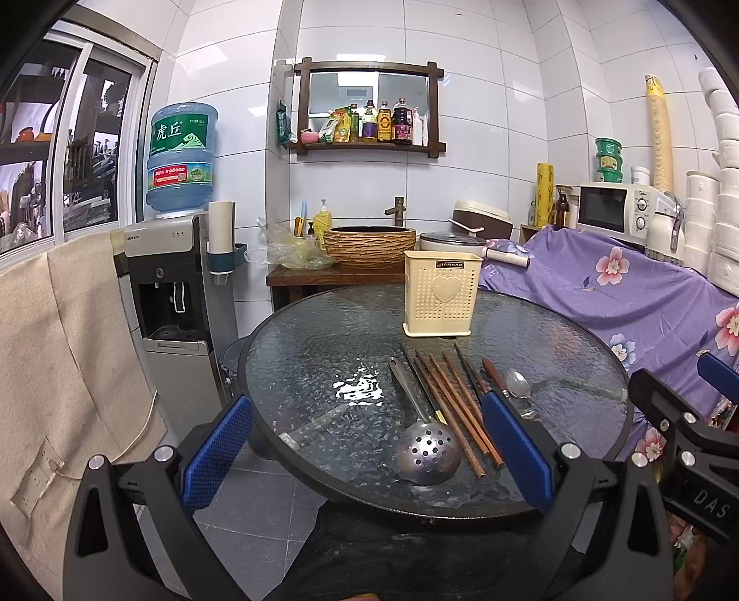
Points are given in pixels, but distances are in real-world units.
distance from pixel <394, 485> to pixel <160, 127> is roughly 1.112 m
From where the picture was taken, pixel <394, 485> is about 0.239 m away.
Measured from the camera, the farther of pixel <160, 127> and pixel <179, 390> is pixel <179, 390>.
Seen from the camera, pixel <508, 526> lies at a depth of 0.192 m.
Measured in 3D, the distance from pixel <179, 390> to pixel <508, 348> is 1.105 m.
